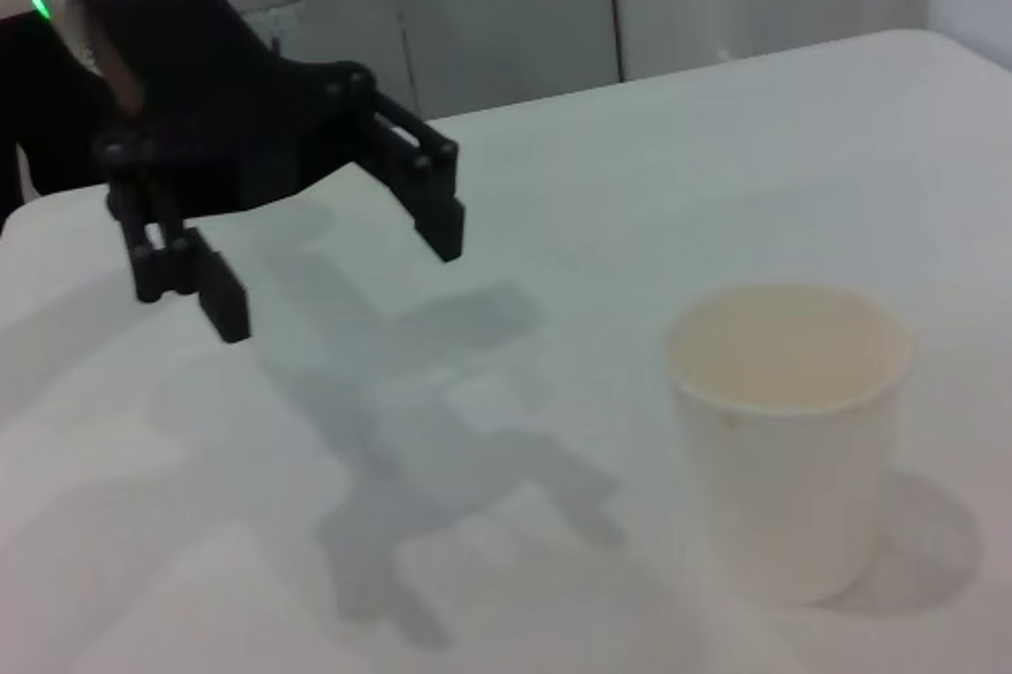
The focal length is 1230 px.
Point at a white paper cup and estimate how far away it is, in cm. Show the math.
Location: (785, 372)
Endpoints: (791, 287), (791, 603)
Span in the image = 603 − 287 = 316 px
Physical span ≈ 10.1 cm
Distance = focal length × physical span / span in the image = 1230 × 10.1 / 316 = 39.3 cm
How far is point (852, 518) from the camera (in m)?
0.381
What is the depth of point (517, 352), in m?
0.541
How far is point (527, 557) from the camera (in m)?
0.428
